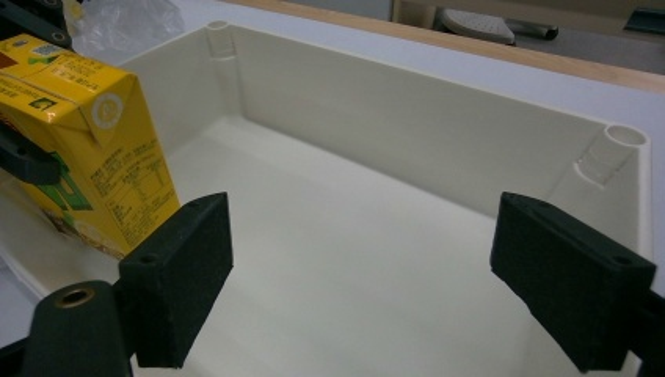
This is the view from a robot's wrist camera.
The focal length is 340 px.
Query: Would you say point (392,156) or point (593,38) is farther from the camera?
[1] point (593,38)
[2] point (392,156)
Result: 1
Query: Would you say point (595,214) or point (585,236) is farther from the camera?
[1] point (585,236)
[2] point (595,214)
Result: 2
Query: Would you say point (295,30) or point (576,296) is farther from the camera?
[1] point (576,296)
[2] point (295,30)
Result: 2
Query: Find the distance between point (295,30) and point (595,214).
[1] 41.0 cm
[2] 11.5 cm
[3] 21.7 cm
[4] 6.1 cm
Result: 1
Query: how far is it point (585,236) to point (593,38)
[1] 230.6 cm
[2] 2145.0 cm
[3] 1020.0 cm
[4] 485.0 cm
Result: 1
Query: Can you tell how far point (148,248) is from the camera?
[1] 50.7 cm
[2] 26.0 cm
[3] 6.9 cm
[4] 13.4 cm
Result: 3
Query: How far is it from point (148,248) over to point (392,156)?
[1] 19.9 cm
[2] 12.3 cm
[3] 7.6 cm
Result: 1
